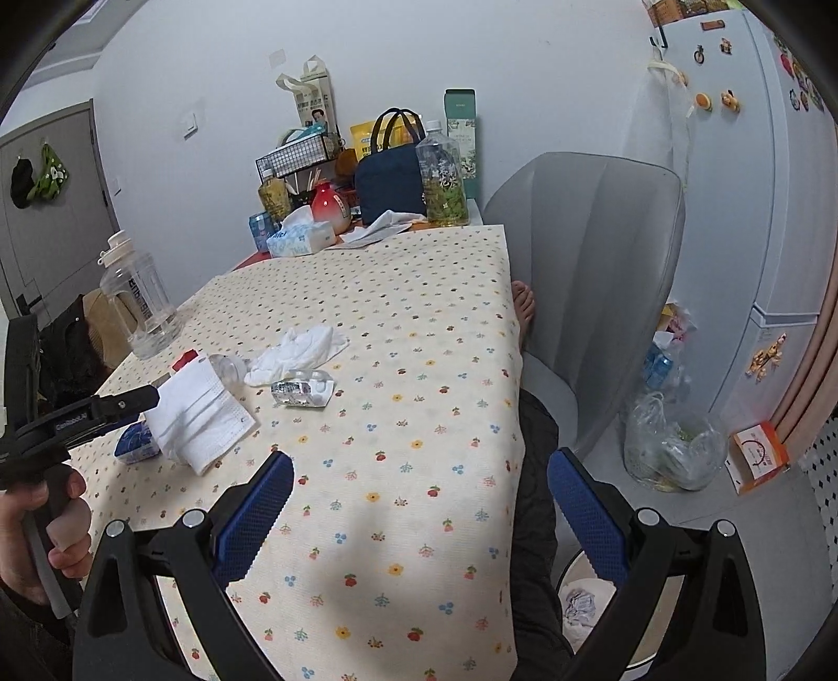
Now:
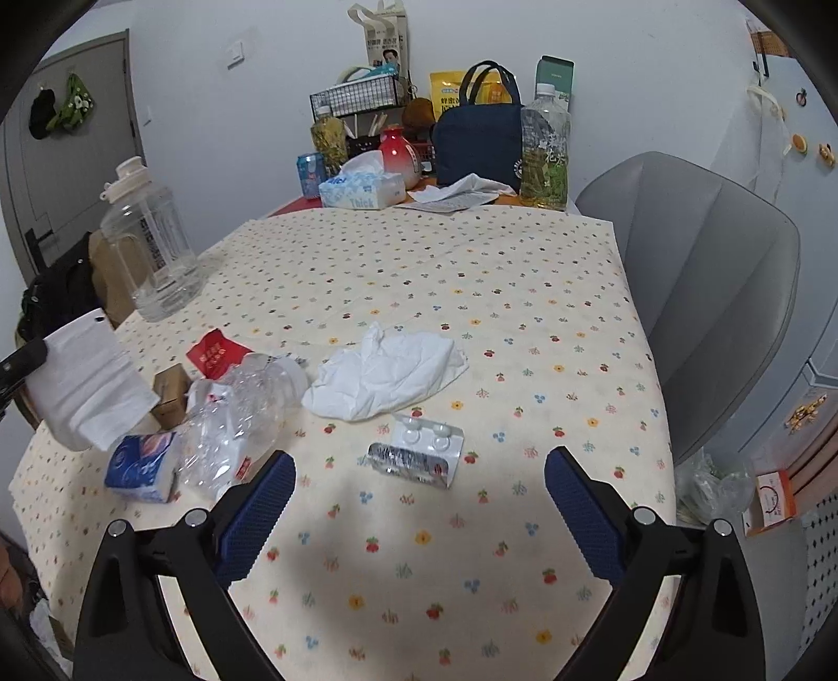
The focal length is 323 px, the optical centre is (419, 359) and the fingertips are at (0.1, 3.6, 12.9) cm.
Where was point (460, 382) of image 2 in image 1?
[342, 354]
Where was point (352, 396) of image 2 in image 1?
[271, 370]
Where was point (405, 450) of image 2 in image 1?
[288, 383]
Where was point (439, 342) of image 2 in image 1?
[324, 328]
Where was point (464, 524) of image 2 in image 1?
[329, 429]
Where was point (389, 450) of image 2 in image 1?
[281, 386]
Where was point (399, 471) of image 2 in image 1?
[288, 399]
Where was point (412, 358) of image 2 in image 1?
[307, 341]
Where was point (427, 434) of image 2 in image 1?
[314, 384]
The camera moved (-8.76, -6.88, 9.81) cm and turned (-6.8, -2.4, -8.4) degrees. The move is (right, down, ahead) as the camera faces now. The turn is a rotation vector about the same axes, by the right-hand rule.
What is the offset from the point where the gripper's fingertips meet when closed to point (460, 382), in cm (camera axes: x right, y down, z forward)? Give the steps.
Same point in image 1: (342, 354)
Lens distortion: small
Corrected for the turn = (342, 354) rotated by (6.8, 2.4, 8.4) degrees = (360, 305)
Disparity in x = 360 − 460 = -100 px
Pixels from centre = 360 − 419 = -59 px
Depth = (focal length × move right − pixels from centre × move ahead) / disparity = (323 × (-8.76) − (-59) × 9.81) / (-100) = (-2829.48 − (-578.79)) / (-100) = -2250.69 / (-100) = 22.5 cm
Right of the camera = (x − centre x) × depth / focal length = (460 − 419) × 22.5 / 323 = 2.9 cm
Down from the camera = (y − centre y) × depth / focal length = (382 − 359) × 22.5 / 323 = 1.6 cm
Offset = (right, down, depth) − fingertips = (2.9, 1.6, 22.5) − (0.1, 3.6, 12.9) = (2.8, -2.0, 9.6) cm
Between the fingers? no
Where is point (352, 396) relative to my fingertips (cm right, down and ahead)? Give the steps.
Same point in image 1: (271, 370)
Lens distortion: small
Corrected for the turn = (271, 370) rotated by (6.8, 2.4, 8.4) degrees = (289, 311)
Disparity in y = 311 − 396 = -85 px
Pixels from centre = 311 − 359 = -48 px
Depth = (focal length × move down − pixels from centre × move ahead) / disparity = (323 × (-6.88) − (-48) × 9.81) / (-85) = (-2222.24 − (-470.88)) / (-85) = -1751.36 / (-85) = 20.6 cm
Right of the camera = (x − centre x) × depth / focal length = (352 − 419) × 20.6 / 323 = -4.3 cm
Down from the camera = (y − centre y) × depth / focal length = (396 − 359) × 20.6 / 323 = 2.4 cm
Offset = (right, down, depth) − fingertips = (-4.3, 2.4, 20.6) − (0.1, 3.6, 12.9) = (-4.4, -1.2, 7.7) cm
Between the fingers? no
